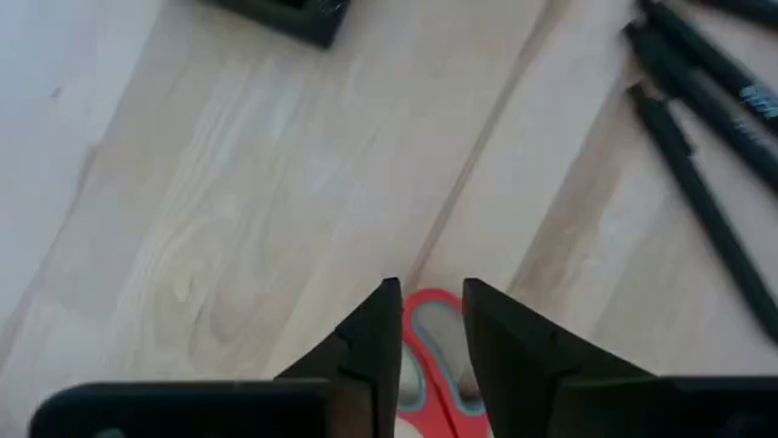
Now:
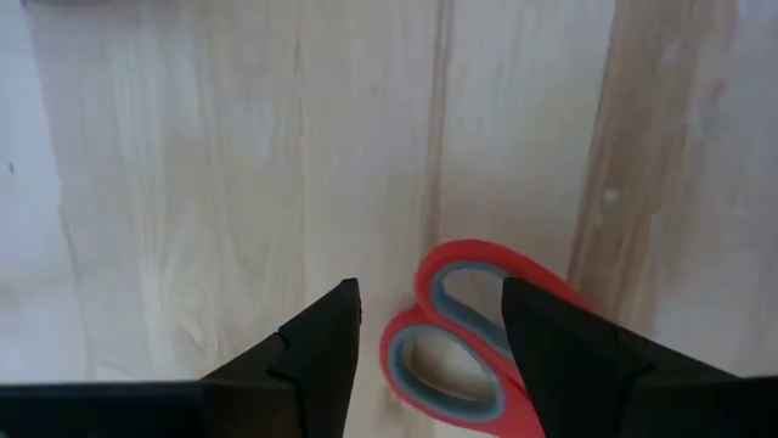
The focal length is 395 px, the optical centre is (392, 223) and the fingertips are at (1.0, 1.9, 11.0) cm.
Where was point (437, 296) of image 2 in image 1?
[414, 323]
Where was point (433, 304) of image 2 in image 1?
[411, 328]
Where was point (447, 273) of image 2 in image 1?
[423, 308]
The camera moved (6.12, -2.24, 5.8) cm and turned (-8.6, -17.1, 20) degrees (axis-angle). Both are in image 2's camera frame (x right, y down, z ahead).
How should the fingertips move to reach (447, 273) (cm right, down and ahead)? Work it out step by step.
In image 1: (423, 308)
Lens distortion: small
With the camera's turn undone = (423, 308) rotated by (8.6, 17.1, -20) degrees = (564, 215)
Shift in x = 564 - 447 = 117 px
Pixels from centre = 564 - 392 = 172 px
Depth = (focal length · move right - pixels from centre · move ahead) / shift = (395 · 6.12 - 172 · 5.8) / 117 = (2417.4 - 997.6) / 117 = 1419.8 / 117 = 12.1 cm
Right of the camera = (x - centre x) · depth / focal length = (447 - 392) · 12.1 / 395 = 1.7 cm
Down from the camera = (y - centre y) · depth / focal length = (273 - 223) · 12.1 / 395 = 1.5 cm
Offset = (right, down, depth) - fingertips = (1.7, 1.5, 12.1) - (1.0, 1.9, 11.0) = (0.7, -0.4, 1.1) cm
Between the fingers? maybe
